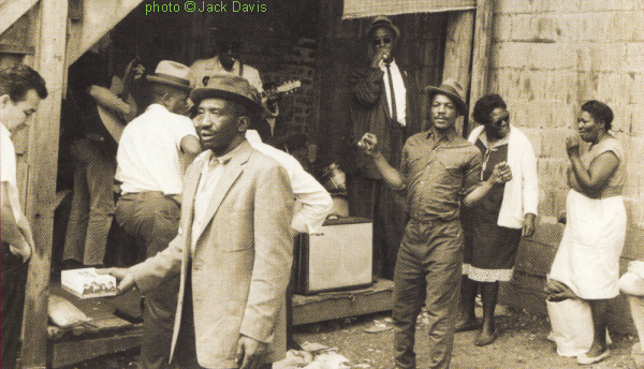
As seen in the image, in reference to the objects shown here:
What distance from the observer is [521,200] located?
6824 mm

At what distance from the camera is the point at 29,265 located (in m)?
5.50

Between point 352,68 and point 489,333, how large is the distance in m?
4.01

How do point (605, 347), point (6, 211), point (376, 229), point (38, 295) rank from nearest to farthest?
point (6, 211), point (38, 295), point (605, 347), point (376, 229)

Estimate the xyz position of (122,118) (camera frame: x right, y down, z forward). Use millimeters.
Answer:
(-1763, -585, 7195)

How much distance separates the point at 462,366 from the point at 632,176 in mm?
2354

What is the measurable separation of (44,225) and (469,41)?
4.34 metres

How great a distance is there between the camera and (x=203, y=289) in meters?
3.79

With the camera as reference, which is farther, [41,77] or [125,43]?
[125,43]

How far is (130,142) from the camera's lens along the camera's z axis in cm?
605

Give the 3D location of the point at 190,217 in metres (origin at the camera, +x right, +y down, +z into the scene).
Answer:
(-0.63, 0.16, 3.92)

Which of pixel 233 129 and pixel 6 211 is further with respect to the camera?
pixel 6 211

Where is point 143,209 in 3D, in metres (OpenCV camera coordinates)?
(-1.31, 0.19, 5.96)

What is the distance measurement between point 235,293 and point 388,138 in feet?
14.1

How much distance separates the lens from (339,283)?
282 inches

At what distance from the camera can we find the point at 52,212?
557 cm

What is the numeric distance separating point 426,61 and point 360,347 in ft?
10.8

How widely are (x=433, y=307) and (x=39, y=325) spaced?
2739 millimetres

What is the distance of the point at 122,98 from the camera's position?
744 cm

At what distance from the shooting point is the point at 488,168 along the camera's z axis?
6.89m

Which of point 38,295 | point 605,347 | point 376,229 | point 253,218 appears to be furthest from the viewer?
point 376,229

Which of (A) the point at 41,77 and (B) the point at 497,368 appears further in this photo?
(B) the point at 497,368

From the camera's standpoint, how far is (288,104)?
9914 mm
